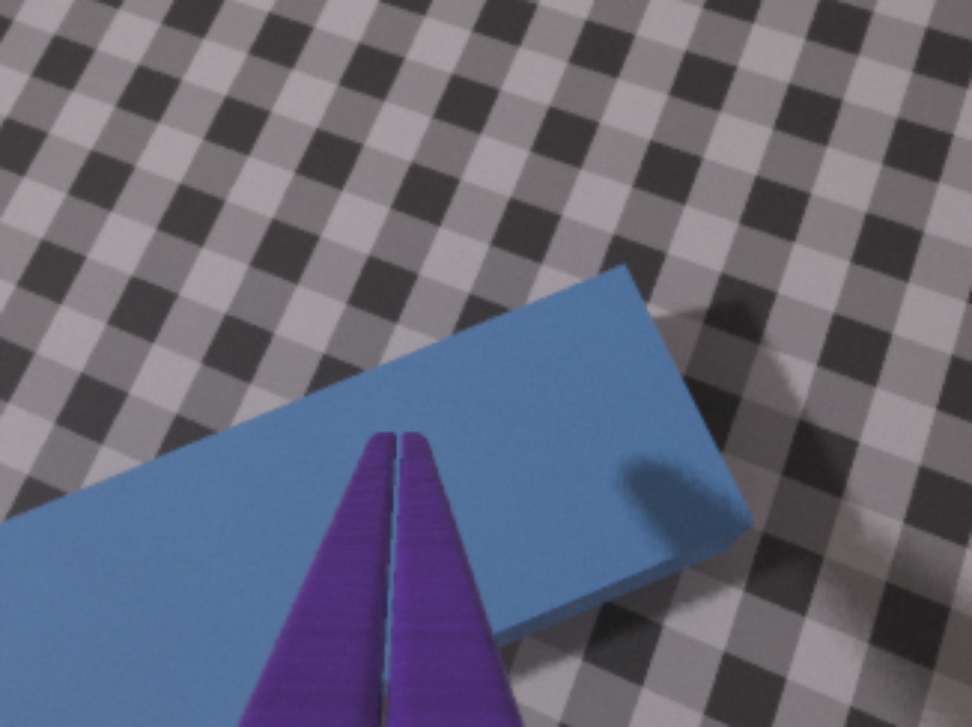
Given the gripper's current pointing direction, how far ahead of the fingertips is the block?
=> 3.1 centimeters
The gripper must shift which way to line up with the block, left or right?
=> left
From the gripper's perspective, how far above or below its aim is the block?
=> down: 3.3 centimeters
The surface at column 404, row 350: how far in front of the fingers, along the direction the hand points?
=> 7.7 centimeters
